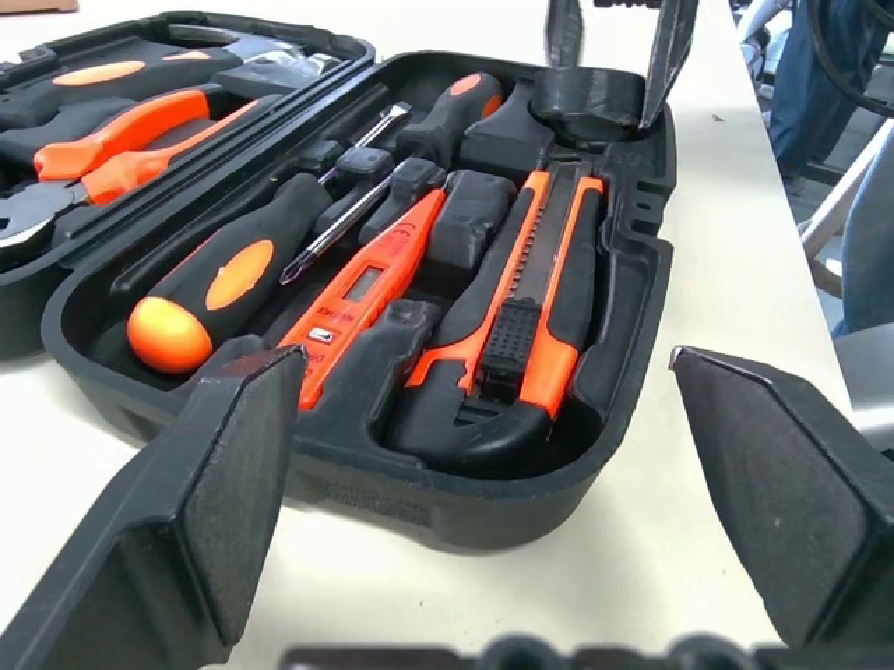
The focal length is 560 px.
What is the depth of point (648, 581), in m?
0.116
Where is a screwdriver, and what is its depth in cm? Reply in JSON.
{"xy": [206, 299], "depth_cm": 14.1}
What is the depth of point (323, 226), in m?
0.181
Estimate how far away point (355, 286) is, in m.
0.153
